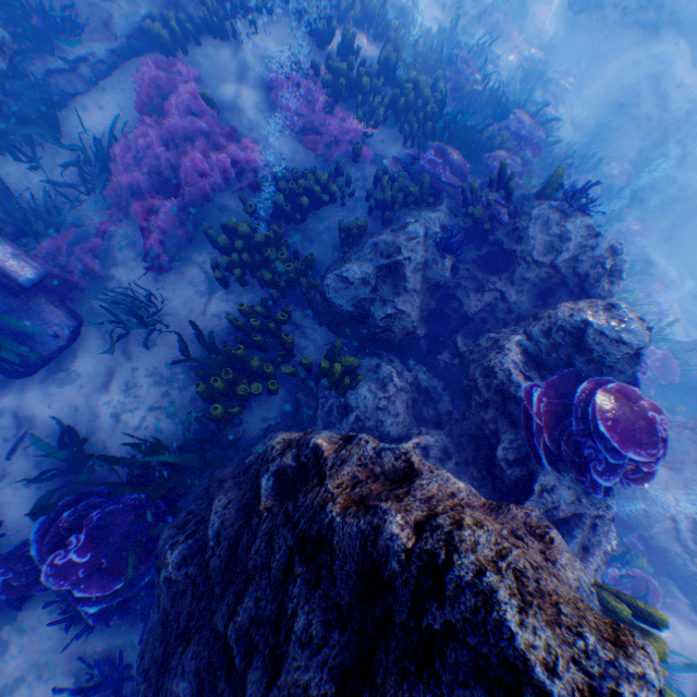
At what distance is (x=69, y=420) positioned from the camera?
5.43 metres

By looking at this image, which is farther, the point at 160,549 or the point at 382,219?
the point at 382,219

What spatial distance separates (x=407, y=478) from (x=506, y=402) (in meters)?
2.64

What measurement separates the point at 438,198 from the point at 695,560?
886 cm

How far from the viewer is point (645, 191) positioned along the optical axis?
48.0 feet

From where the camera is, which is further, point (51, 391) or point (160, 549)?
point (51, 391)

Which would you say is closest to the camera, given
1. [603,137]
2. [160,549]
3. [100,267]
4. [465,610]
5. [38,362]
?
[465,610]

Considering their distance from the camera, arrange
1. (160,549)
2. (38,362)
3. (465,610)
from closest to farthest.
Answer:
(465,610)
(160,549)
(38,362)

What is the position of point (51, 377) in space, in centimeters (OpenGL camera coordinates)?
(-490, -48, -576)

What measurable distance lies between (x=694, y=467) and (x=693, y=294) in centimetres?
916

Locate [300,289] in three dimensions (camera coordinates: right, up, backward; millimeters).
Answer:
(-861, 1054, -6191)

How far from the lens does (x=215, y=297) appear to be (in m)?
6.09

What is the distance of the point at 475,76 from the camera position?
30.4 feet

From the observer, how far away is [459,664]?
3.92 feet

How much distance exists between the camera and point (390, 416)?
4883 mm

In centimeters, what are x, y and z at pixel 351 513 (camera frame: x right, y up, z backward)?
(1, -87, -183)

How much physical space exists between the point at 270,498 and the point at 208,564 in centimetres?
77

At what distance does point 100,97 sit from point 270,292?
5.61 metres

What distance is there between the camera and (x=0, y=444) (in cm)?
536

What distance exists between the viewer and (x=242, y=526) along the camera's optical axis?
2709 millimetres

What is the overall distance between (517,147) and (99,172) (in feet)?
30.0

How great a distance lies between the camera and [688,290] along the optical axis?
12797mm

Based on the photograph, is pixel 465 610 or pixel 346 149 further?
pixel 346 149
